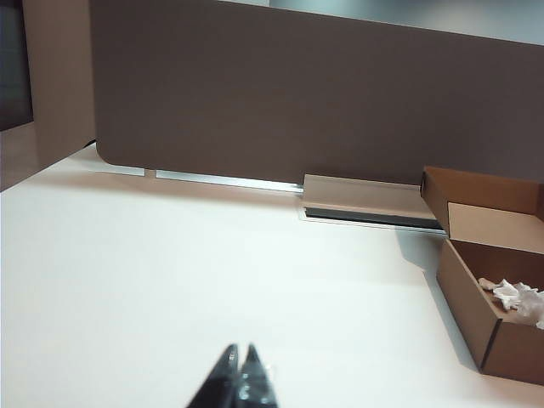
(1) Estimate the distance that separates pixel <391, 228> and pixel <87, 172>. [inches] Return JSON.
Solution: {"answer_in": 24.0}
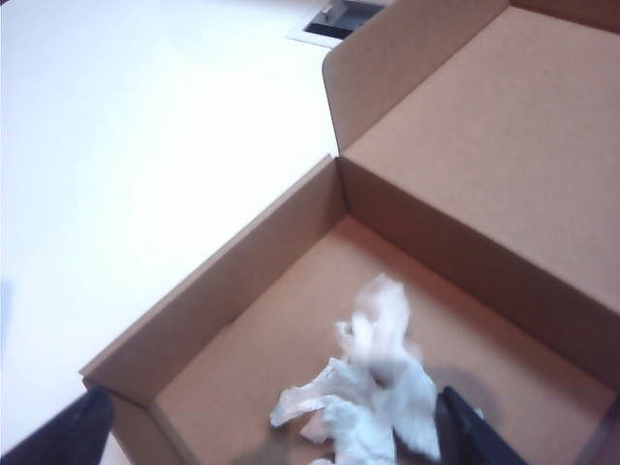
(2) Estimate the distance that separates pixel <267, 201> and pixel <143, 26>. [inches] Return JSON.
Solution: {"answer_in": 13.5}
